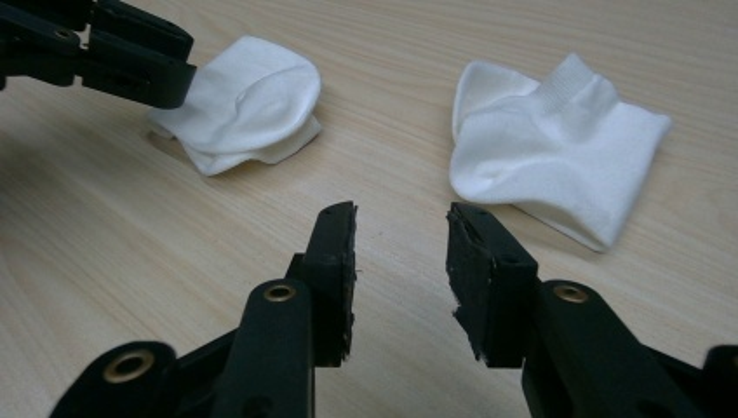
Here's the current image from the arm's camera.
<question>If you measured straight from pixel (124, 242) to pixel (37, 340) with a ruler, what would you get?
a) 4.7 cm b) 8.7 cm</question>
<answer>a)</answer>
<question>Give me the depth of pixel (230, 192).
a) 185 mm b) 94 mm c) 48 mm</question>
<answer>a)</answer>
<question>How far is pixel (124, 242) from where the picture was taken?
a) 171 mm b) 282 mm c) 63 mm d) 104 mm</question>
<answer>a)</answer>
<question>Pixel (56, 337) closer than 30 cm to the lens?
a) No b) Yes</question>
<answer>b)</answer>
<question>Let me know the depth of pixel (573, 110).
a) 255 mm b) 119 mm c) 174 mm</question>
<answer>c)</answer>
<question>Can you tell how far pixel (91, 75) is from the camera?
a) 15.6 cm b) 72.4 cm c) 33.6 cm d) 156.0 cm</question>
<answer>a)</answer>
